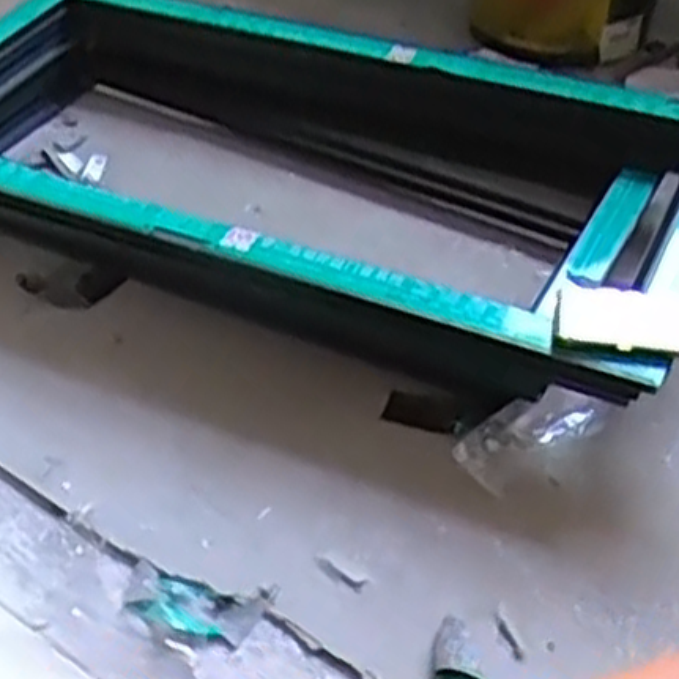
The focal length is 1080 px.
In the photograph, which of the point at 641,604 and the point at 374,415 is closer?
the point at 641,604

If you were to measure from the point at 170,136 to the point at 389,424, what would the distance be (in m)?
0.631

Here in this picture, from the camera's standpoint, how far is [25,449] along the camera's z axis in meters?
1.068

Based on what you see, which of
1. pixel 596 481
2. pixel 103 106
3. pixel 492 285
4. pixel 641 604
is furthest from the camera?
pixel 103 106

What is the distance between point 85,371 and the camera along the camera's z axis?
119.6 cm

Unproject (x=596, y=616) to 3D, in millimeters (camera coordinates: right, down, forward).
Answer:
(221, 239, 932)

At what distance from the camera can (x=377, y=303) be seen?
1.028m

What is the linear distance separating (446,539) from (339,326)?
251 mm

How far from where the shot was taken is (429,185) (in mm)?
1392

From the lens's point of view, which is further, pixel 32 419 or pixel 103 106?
pixel 103 106

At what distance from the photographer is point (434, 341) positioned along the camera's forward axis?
1.048 m

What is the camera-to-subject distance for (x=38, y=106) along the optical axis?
1.465 m

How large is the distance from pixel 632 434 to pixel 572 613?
24.3 cm

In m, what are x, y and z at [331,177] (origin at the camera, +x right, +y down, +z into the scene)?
(-0.010, -0.209, 1.394)

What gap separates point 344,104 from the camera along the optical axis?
1448 millimetres

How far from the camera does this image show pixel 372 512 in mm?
1004

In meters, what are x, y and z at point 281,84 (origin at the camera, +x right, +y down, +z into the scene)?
(-0.079, -0.346, 1.467)

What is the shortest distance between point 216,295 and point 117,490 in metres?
0.266

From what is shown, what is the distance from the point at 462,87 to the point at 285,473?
57.3 cm

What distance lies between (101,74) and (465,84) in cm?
54.6

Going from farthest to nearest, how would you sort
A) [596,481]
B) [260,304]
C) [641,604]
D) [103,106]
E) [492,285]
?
[103,106] → [492,285] → [260,304] → [596,481] → [641,604]

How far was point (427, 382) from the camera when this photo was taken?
1114mm

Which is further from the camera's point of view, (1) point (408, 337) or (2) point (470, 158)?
(2) point (470, 158)
